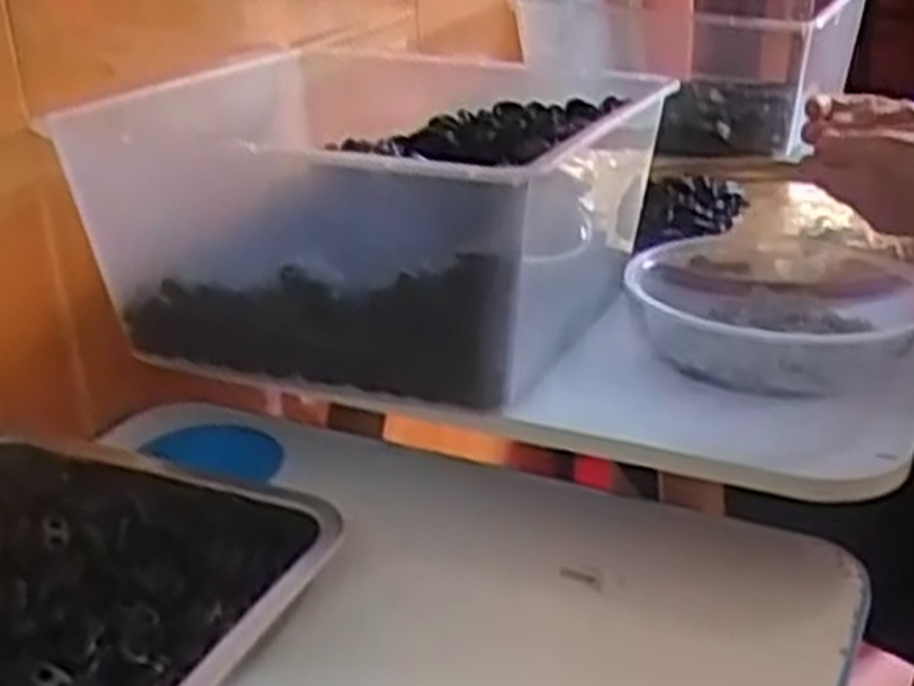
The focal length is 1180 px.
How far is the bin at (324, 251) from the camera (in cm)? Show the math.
Edges: (48, 134), (644, 191)
True span ≈ 37.4 cm
Span in pixels = √((644 - 48)² + (191 - 134)²) = 599 px
Distance from the camera = focal length × true span / span in pixels = 1180 × 37.4 / 599 = 73.7 cm
